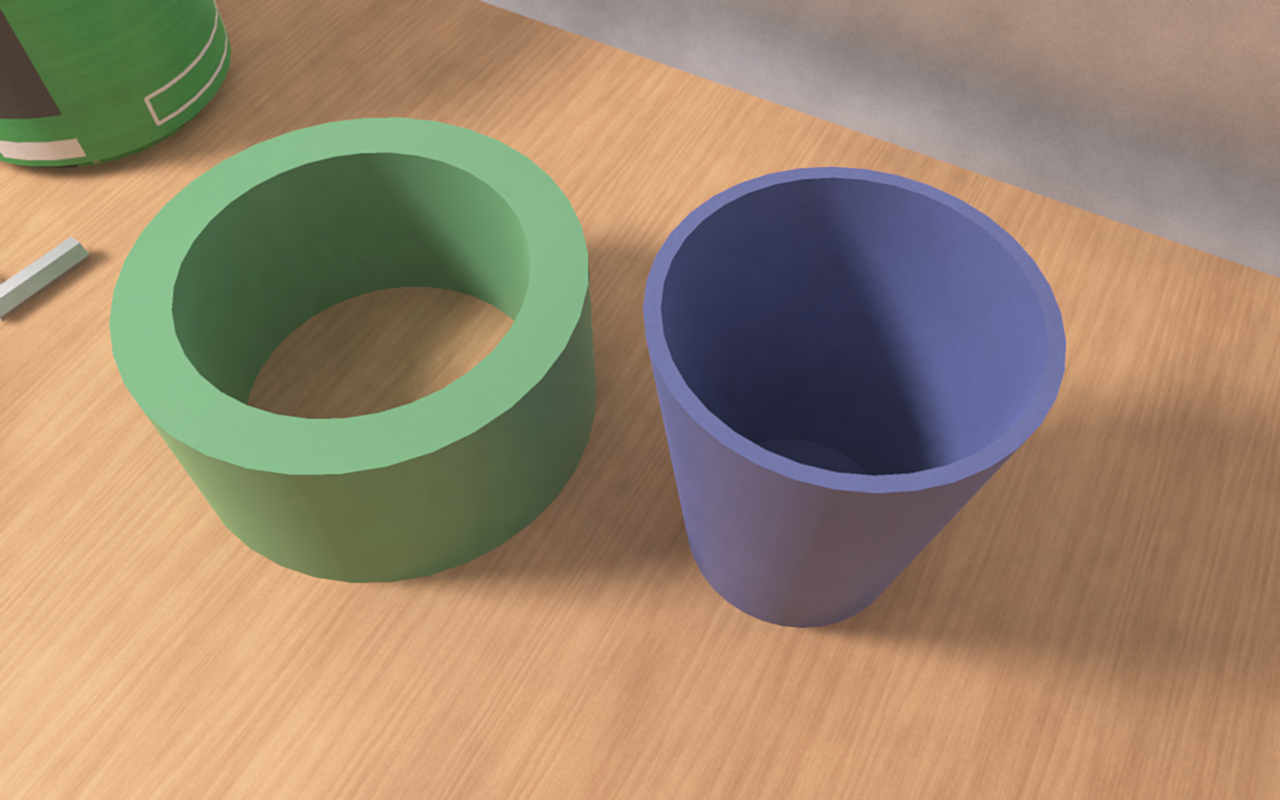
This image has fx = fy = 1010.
Measured point to point, the cup @ (840, 379) and point (1049, 42) are 142mm apart.
Seen from the camera, the cup @ (840, 379) lies at a depth of 228mm.
Measured from the camera, the closer of point (46, 789) and point (317, 148) is point (46, 789).
For point (983, 433) versus point (325, 64), closer to the camera is point (983, 433).
The image puts point (757, 321) at a depth of 214mm.
